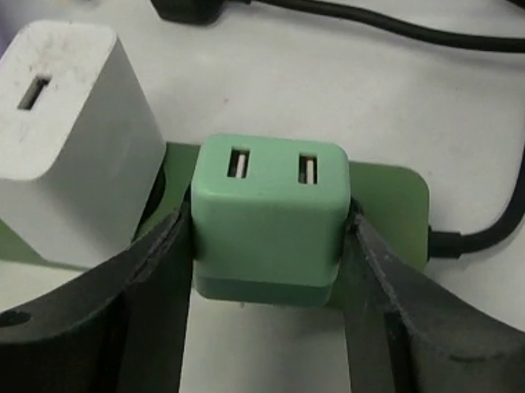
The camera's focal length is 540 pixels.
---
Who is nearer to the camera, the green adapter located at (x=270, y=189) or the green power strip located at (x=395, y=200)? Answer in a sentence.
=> The green adapter sits closer.
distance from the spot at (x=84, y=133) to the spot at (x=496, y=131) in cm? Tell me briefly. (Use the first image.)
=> Best guess: 16.9 centimeters.
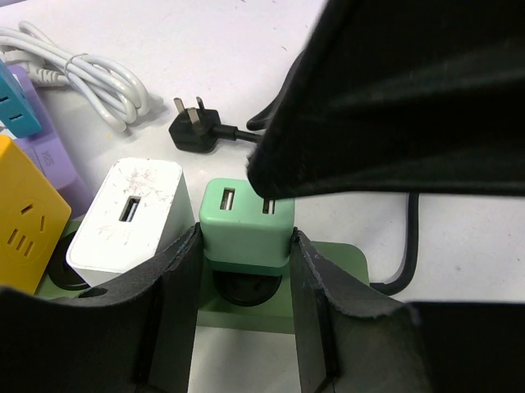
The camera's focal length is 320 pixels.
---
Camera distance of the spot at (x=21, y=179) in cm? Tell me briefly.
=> Estimated at 14.5 centimeters.
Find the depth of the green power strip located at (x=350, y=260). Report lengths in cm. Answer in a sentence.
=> The green power strip located at (x=350, y=260) sits about 18.0 centimeters away.
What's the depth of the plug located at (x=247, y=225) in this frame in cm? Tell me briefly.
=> About 13.1 centimeters.
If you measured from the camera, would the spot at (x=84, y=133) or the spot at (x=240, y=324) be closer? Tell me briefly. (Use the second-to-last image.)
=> Should be the spot at (x=84, y=133).
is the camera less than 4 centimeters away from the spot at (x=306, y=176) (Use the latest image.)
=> No.
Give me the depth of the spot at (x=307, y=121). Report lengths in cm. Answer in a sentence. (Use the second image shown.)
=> It's roughly 7.6 centimeters from the lens.
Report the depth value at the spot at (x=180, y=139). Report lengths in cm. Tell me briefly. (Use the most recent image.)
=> Roughly 25.2 centimeters from the viewpoint.
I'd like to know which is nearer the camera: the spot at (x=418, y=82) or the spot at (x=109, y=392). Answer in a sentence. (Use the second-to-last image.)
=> The closer one is the spot at (x=109, y=392).
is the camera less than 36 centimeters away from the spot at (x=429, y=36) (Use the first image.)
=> Yes.
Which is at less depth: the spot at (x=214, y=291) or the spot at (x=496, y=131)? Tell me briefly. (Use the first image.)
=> the spot at (x=214, y=291)
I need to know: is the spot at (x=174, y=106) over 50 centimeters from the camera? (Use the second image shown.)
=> No.
